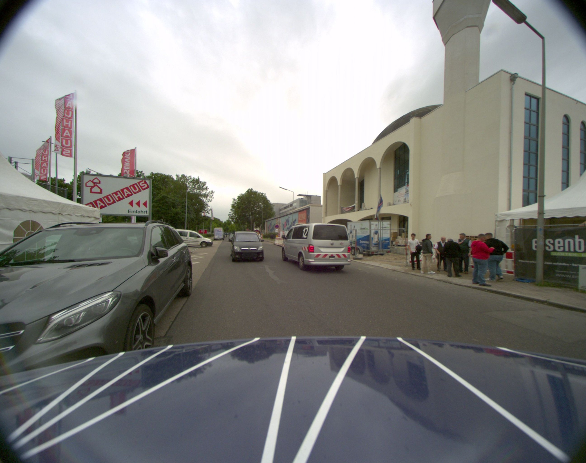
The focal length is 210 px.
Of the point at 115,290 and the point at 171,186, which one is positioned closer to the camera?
the point at 115,290

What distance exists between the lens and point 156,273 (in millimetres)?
3126

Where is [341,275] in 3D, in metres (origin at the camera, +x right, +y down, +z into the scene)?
(1.89, 1.68, 8.32)

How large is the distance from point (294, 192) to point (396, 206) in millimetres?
15726

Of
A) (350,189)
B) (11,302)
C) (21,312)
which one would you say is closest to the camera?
(21,312)

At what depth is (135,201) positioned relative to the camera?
1557cm

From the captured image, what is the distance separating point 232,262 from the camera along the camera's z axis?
1053cm

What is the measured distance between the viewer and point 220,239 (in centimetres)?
4162

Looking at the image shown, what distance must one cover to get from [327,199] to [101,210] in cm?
2759

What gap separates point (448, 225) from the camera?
14689 mm

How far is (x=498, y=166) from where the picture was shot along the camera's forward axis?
12642mm

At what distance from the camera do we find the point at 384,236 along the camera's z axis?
14257mm

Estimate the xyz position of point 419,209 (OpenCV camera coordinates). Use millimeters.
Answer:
(10800, -2127, 17774)

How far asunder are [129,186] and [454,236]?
23894 millimetres

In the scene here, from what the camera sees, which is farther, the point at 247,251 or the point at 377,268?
the point at 377,268

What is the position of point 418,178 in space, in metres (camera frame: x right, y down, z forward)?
(10.73, -4.77, 17.73)

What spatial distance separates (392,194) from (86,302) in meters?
25.1

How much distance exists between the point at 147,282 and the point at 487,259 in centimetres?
920

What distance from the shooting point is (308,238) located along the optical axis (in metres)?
7.79

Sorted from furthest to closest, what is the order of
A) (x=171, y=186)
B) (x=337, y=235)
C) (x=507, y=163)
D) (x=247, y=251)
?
(x=171, y=186)
(x=507, y=163)
(x=247, y=251)
(x=337, y=235)

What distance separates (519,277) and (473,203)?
28.2ft

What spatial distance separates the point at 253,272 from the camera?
8.34 m
